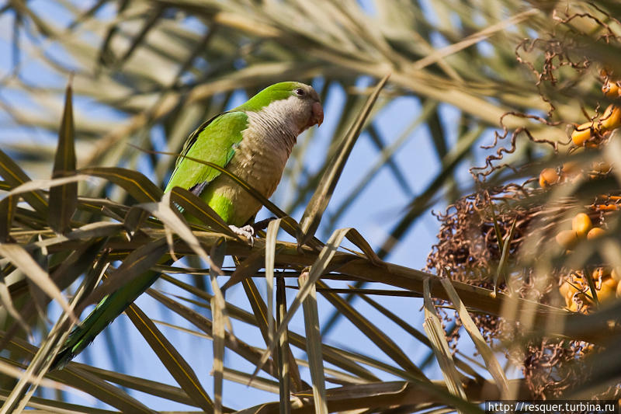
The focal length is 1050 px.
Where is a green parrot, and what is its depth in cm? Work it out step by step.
Pixel: (241, 156)
Endpoints: (53, 368), (304, 84)
Apparent span = √((304 - 53)² + (368 - 84)²) = 379 px
Actual span ≈ 28.0 cm
Distance from the camera = focal length × actual span / apparent span = 1050 × 28.0 / 379 = 77.6 cm
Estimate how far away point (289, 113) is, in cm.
84.4
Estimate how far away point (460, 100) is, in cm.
78.9
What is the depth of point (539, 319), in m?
0.54
